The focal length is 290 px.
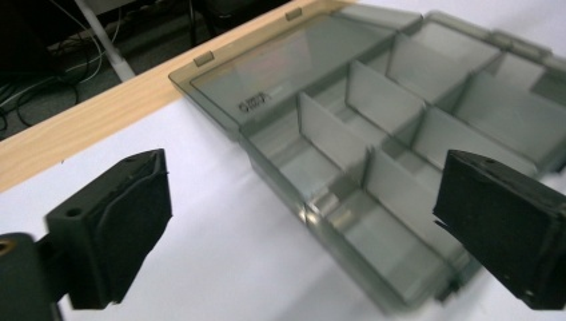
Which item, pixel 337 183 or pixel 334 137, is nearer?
pixel 337 183

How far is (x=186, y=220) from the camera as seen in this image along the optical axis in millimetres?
191

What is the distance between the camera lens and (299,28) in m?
0.318

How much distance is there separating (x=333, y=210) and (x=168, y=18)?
1.874 m

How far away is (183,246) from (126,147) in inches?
4.19

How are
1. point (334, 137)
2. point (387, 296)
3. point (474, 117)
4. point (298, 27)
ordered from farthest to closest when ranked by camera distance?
point (298, 27) > point (474, 117) > point (334, 137) > point (387, 296)

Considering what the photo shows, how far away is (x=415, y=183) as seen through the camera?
144 millimetres

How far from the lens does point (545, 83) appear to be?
200 mm

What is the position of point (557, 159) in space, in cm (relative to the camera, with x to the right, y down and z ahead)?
(14.1, 0.0, 14.8)

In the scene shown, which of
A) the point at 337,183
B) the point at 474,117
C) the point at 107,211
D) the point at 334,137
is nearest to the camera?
the point at 107,211

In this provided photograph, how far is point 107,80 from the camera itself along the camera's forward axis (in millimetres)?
1375

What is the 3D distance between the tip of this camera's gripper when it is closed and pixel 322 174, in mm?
92

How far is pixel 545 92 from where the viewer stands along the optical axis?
0.202 m

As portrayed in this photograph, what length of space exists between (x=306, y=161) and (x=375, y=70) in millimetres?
101

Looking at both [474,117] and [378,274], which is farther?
[474,117]

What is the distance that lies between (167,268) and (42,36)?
180.7cm

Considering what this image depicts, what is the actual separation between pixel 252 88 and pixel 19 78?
1.746m

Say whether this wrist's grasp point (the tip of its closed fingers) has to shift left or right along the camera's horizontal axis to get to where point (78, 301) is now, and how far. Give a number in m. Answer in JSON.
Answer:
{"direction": "left", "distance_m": 0.056}

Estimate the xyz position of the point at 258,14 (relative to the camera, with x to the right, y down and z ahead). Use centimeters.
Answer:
(-7.8, -46.4, 91.6)

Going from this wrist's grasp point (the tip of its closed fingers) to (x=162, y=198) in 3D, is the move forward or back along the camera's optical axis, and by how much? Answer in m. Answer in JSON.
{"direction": "back", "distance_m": 0.022}

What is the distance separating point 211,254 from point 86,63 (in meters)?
1.703

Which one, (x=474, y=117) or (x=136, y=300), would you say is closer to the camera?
(x=136, y=300)

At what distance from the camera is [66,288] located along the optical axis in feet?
0.202

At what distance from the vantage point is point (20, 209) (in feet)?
0.680

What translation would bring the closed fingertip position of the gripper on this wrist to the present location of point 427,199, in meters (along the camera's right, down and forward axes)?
(0.062, 0.018, 0.032)

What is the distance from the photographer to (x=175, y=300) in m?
0.162

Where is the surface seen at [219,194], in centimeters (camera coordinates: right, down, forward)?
(-4.4, 2.3, 20.0)
